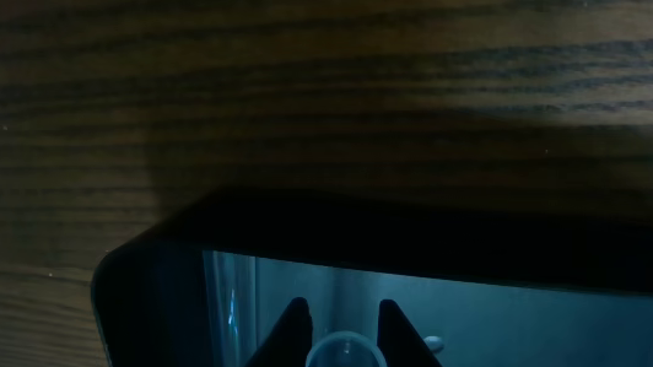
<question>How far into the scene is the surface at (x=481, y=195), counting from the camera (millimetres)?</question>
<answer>The surface at (x=481, y=195) sits about 120 millimetres away.</answer>
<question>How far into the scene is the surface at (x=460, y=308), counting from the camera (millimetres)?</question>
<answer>The surface at (x=460, y=308) sits about 138 millimetres away.</answer>
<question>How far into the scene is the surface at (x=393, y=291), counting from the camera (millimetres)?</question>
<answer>The surface at (x=393, y=291) sits about 138 millimetres away.</answer>
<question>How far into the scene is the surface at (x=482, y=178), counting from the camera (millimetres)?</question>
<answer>The surface at (x=482, y=178) sits about 117 millimetres away.</answer>
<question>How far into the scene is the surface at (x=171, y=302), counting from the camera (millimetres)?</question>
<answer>The surface at (x=171, y=302) sits about 127 millimetres away.</answer>
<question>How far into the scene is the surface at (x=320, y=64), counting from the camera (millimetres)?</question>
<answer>The surface at (x=320, y=64) sits about 109 millimetres away.</answer>
